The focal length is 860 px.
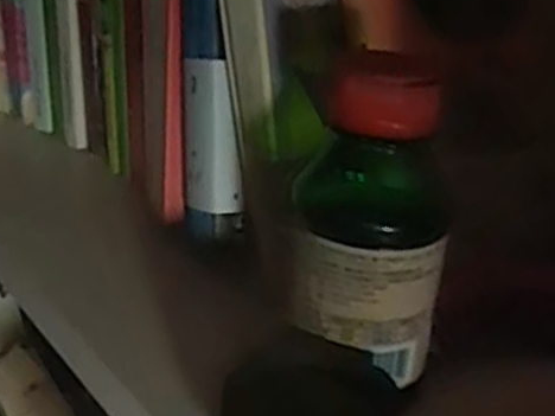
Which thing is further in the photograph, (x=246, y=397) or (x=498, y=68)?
(x=498, y=68)

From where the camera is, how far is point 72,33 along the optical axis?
0.390 meters

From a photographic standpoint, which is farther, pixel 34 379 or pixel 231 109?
pixel 34 379

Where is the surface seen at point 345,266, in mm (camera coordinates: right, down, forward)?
(18, 16, 229)

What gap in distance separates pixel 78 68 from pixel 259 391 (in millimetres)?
215

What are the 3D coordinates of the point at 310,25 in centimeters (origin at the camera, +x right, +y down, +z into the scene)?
(1.1, -6.2, 28.9)

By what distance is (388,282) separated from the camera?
0.229 meters

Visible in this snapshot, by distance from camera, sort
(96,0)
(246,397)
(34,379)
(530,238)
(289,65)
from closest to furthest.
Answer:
1. (246,397)
2. (289,65)
3. (530,238)
4. (96,0)
5. (34,379)

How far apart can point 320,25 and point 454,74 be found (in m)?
0.055

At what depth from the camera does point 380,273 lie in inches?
8.95

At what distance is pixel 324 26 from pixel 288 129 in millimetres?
38

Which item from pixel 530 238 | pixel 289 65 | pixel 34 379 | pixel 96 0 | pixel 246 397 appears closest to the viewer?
pixel 246 397

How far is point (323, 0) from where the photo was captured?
0.972 feet

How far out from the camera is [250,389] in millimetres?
222

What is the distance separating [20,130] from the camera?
1.384 ft

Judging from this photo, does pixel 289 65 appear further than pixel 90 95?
No

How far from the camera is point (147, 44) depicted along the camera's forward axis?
1.106 ft

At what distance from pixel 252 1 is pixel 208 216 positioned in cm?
8.0

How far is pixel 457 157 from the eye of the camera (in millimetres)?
308

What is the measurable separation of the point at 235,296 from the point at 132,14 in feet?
0.403

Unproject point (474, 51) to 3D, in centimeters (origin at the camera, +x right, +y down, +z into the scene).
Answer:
(7.4, -5.9, 31.7)

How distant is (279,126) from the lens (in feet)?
0.929

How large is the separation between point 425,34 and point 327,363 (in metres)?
0.128
